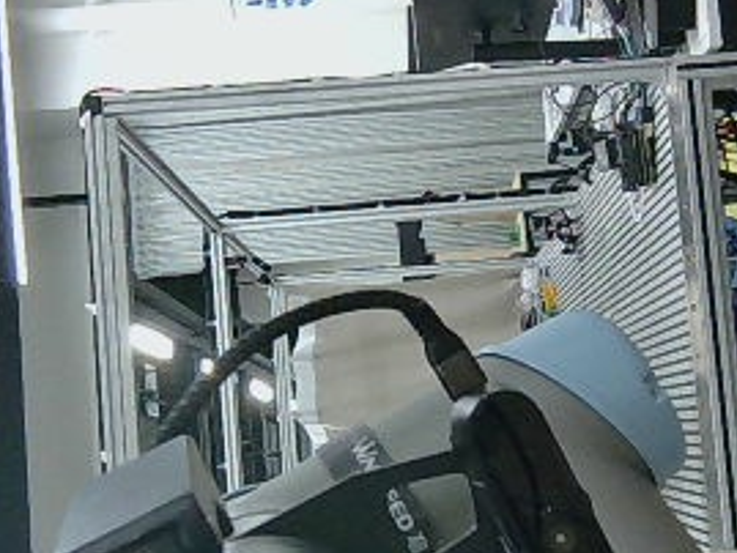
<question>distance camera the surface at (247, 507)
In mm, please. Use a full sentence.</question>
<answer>Along the camera's viewing axis, the surface at (247, 507) is 396 mm out.</answer>
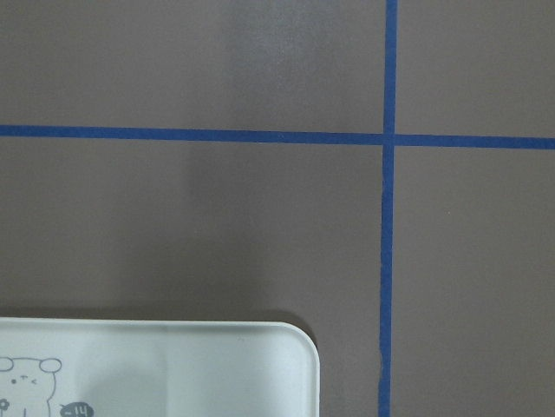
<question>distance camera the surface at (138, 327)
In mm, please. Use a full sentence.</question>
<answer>Along the camera's viewing axis, the surface at (138, 327) is 342 mm out.</answer>
